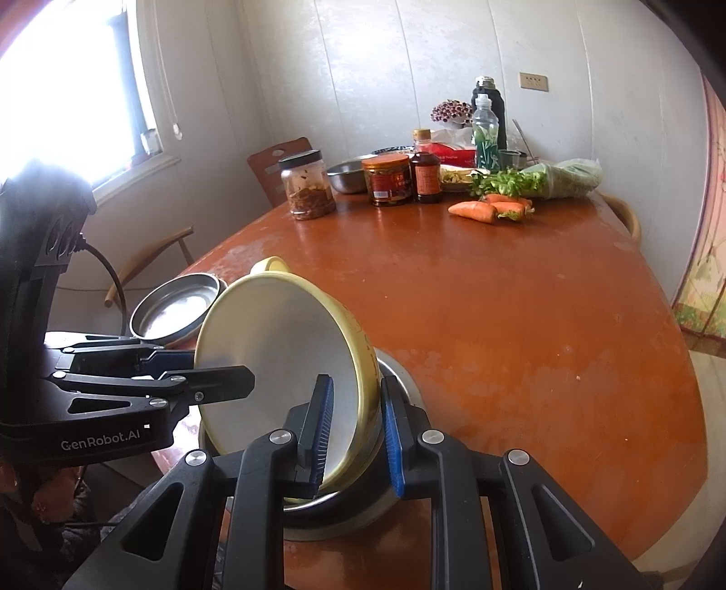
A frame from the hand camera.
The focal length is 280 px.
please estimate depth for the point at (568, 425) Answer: about 15.5 centimetres
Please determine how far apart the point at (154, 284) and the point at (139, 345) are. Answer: about 110.8 centimetres
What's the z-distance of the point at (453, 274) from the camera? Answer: about 32.5 centimetres
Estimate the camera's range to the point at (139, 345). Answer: about 13.9 centimetres
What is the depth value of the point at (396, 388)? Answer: about 11.0 centimetres
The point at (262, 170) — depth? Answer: about 112.9 centimetres
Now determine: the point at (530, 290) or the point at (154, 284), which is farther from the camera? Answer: the point at (154, 284)
